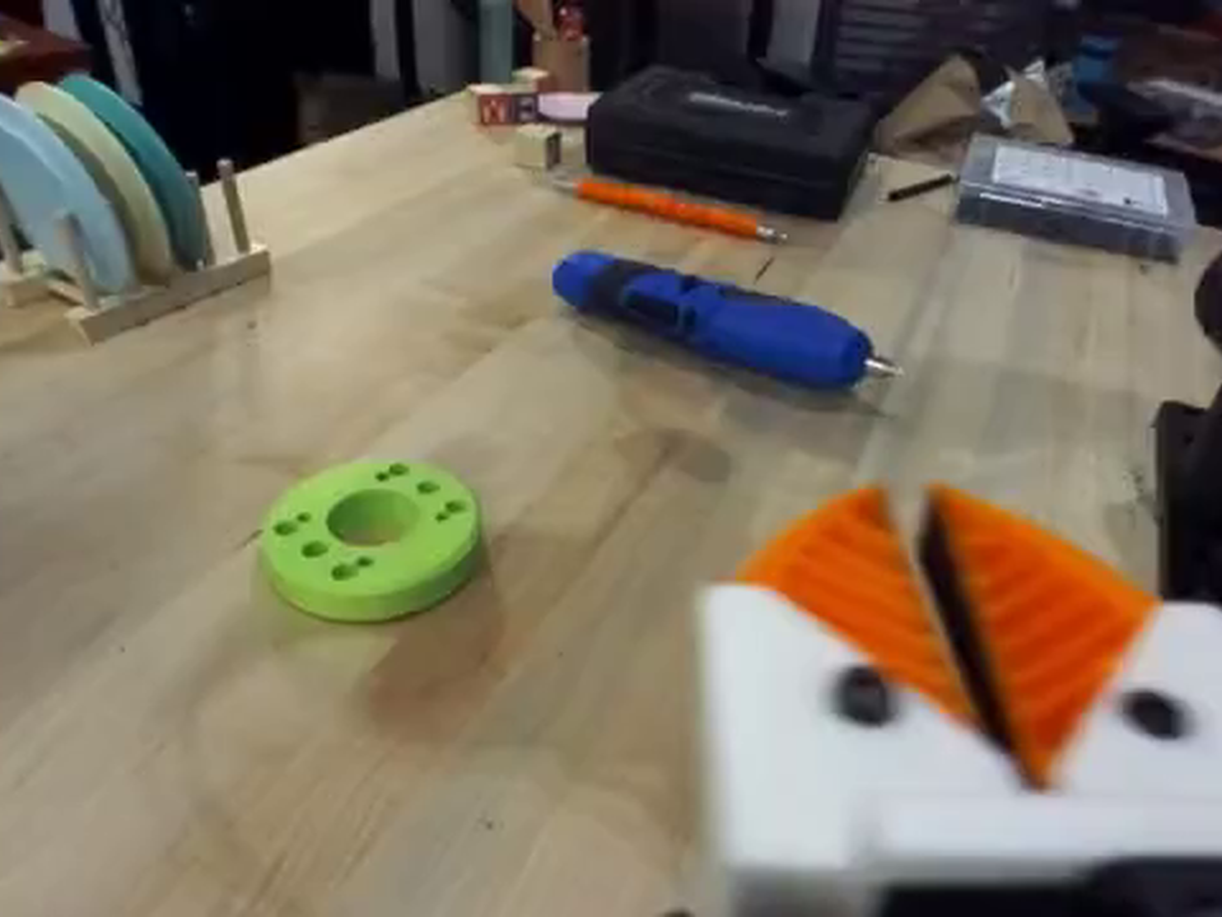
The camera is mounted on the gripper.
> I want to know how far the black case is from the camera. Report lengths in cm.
75.6cm.
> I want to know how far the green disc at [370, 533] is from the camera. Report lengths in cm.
40.6cm.
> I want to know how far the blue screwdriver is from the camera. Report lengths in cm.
53.5cm.
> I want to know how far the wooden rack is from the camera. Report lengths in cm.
51.7cm.
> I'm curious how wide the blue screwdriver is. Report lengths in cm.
4.2cm.
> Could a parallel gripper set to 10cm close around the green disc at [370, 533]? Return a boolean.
True
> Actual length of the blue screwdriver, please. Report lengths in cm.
22.1cm.
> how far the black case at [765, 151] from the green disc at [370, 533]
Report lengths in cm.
49.5cm.
